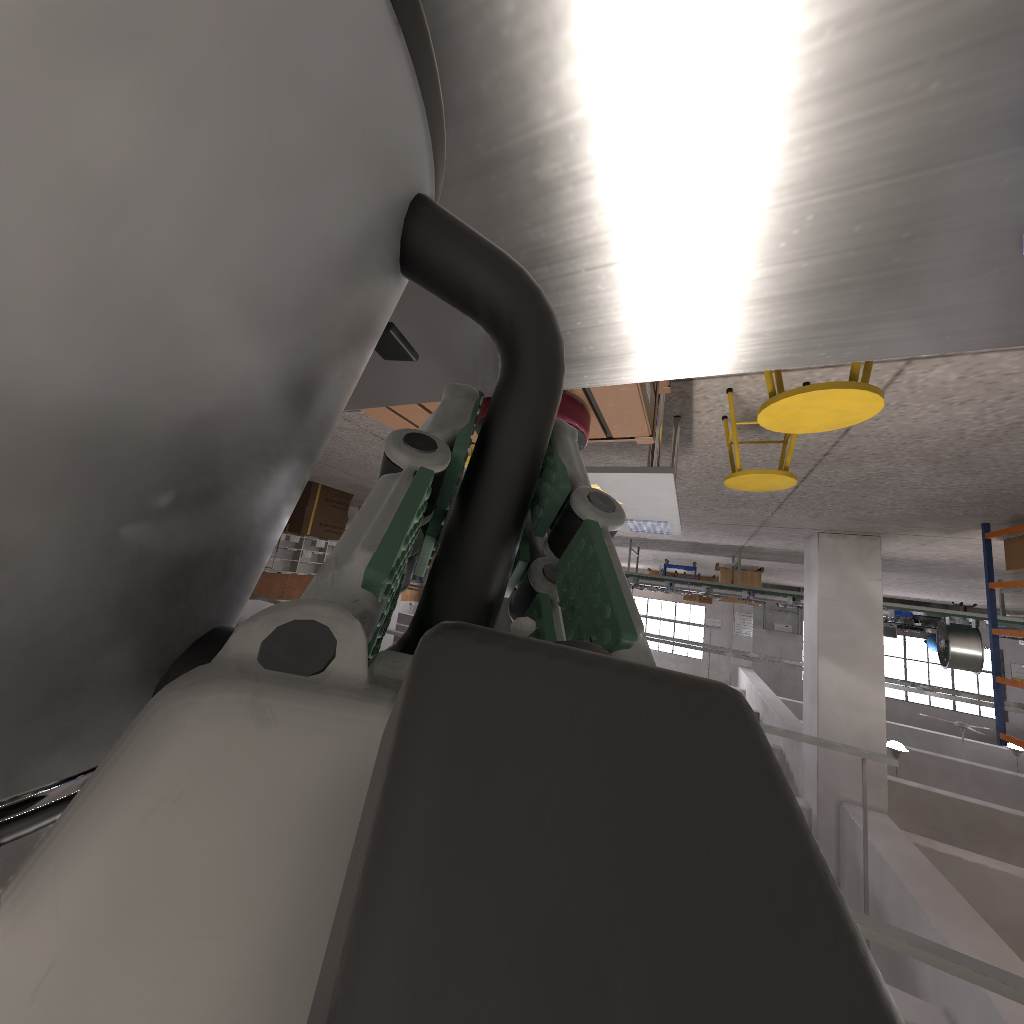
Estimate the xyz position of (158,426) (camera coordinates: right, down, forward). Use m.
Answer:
(-0.064, -0.015, 0.068)

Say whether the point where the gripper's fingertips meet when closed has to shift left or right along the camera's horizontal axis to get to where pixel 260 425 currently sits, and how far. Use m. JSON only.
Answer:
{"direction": "left", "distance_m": 0.050}

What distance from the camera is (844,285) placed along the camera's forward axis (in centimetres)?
24.7

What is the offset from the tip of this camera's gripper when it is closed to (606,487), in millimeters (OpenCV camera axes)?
(369, -84, 1301)

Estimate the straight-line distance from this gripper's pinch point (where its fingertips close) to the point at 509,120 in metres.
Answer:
0.189

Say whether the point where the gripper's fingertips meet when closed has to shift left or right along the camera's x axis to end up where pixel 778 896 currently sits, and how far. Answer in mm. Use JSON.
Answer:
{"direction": "right", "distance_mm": 24}

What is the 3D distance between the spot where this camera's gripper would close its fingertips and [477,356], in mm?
297

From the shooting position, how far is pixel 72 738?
70 millimetres

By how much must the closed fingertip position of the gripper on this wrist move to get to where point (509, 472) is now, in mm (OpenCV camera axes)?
(7, -2, -27)

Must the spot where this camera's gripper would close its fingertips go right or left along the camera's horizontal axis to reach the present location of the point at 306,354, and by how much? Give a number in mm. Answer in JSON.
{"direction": "left", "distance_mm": 42}

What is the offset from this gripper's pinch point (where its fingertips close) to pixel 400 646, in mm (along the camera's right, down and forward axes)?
(-22, 46, -34)

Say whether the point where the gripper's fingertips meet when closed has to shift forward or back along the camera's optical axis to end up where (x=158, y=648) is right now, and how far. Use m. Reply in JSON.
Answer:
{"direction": "back", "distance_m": 0.056}

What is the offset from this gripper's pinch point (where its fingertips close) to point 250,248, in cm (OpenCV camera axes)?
(-4.3, -4.2, -6.2)

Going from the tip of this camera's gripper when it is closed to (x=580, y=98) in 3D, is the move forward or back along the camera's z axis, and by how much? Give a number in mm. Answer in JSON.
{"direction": "forward", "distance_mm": 37}

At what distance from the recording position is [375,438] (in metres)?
3.604

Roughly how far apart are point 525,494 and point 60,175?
0.326 ft

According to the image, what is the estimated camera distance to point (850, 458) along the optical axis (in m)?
2.552

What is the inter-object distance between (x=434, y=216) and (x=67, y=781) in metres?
0.158

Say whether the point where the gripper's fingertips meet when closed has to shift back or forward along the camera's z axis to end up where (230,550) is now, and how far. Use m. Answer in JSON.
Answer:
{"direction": "back", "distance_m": 0.046}

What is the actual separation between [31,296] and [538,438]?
9.8cm
